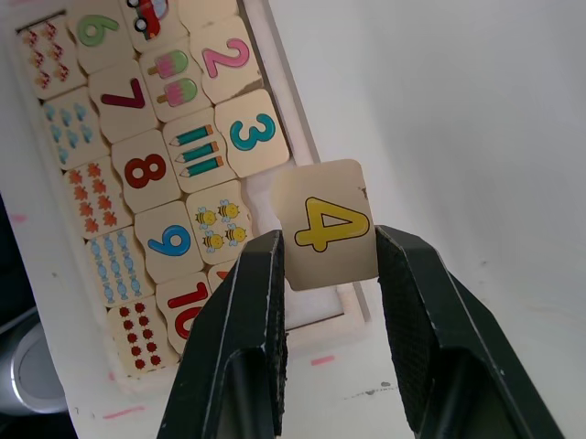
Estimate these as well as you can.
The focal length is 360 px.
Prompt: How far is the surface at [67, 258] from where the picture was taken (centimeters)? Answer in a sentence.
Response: The camera depth at the surface at [67, 258] is 18.3 cm.

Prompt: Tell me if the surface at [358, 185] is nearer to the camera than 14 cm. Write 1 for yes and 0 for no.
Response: 1

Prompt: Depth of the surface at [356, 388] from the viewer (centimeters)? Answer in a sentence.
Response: Looking through the camera, the surface at [356, 388] is about 17.0 cm away.

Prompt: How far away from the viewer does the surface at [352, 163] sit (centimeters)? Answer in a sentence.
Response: The photo places the surface at [352, 163] at a depth of 10.0 cm.

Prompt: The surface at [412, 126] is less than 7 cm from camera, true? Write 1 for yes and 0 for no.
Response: 0

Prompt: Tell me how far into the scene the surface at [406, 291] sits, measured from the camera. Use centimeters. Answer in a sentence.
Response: From where the picture was taken, the surface at [406, 291] is about 7.4 cm away.

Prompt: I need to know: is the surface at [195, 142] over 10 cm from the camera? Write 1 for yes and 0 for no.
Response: 1

